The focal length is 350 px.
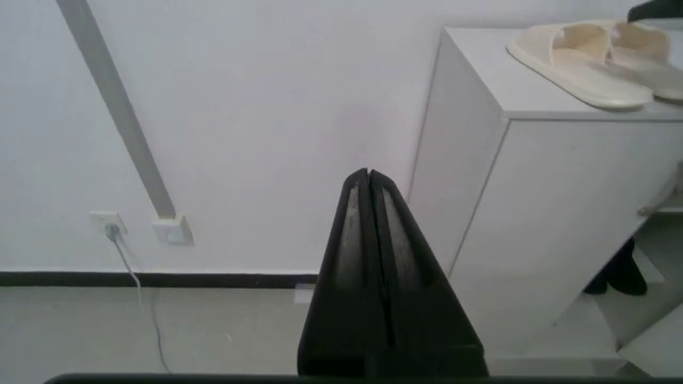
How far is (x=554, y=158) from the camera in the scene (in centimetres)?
41.0

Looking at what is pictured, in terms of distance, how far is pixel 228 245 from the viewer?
3.227ft

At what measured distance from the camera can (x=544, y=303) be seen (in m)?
0.67

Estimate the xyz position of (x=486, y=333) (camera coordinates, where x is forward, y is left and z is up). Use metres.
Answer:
(0.753, -0.318, -0.299)

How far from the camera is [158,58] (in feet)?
2.04

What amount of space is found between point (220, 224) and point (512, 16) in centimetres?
79.3

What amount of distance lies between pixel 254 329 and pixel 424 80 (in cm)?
82.4

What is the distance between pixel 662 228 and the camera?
2.485 feet

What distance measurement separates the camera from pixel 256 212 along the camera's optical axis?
2.930 ft

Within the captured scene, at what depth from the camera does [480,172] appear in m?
0.45

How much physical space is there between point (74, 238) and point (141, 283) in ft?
0.77

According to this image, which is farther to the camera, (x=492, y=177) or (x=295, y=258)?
(x=295, y=258)

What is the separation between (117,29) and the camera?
1.940 feet

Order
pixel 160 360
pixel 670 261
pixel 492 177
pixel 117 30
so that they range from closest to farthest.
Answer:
pixel 492 177 < pixel 117 30 < pixel 670 261 < pixel 160 360

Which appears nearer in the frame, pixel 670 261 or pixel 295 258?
pixel 670 261

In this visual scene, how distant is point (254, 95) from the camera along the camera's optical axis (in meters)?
0.67

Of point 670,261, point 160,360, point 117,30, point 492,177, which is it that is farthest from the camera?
point 160,360

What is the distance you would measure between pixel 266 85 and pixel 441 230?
418 mm

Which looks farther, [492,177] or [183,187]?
[183,187]

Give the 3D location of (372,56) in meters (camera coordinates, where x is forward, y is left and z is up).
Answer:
(0.630, -0.060, 0.253)

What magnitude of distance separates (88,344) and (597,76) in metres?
1.31

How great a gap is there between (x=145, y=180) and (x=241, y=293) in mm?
484

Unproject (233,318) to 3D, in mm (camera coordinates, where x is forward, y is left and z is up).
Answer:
(1048, 320, -369)
